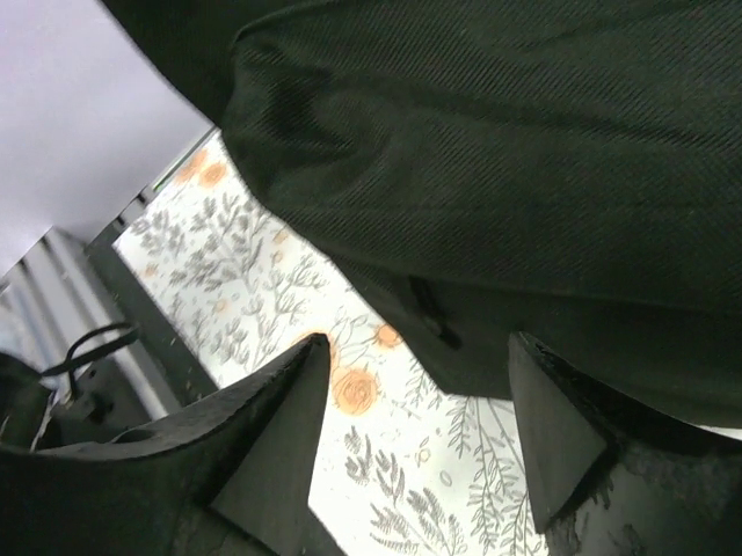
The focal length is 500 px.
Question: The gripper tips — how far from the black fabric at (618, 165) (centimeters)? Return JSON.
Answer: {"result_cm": 7.7}

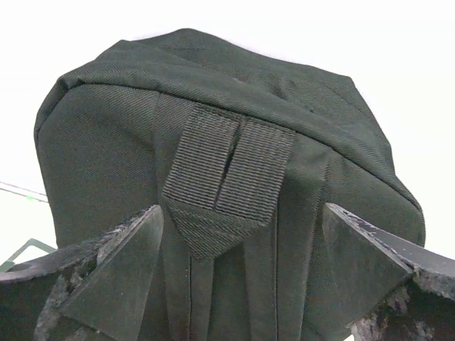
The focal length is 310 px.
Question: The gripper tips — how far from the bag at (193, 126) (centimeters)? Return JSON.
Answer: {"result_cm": 5.1}

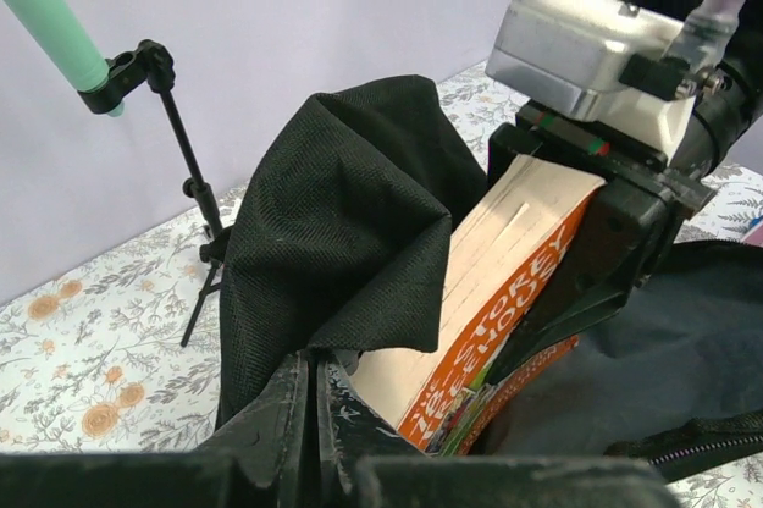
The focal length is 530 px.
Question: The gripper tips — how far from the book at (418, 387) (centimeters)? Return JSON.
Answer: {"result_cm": 5.4}

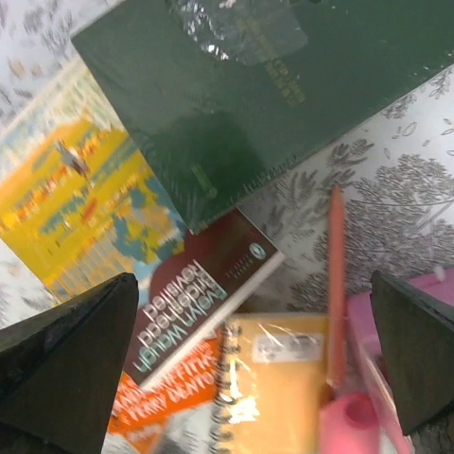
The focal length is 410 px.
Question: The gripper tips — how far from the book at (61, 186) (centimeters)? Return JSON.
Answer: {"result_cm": 18.6}

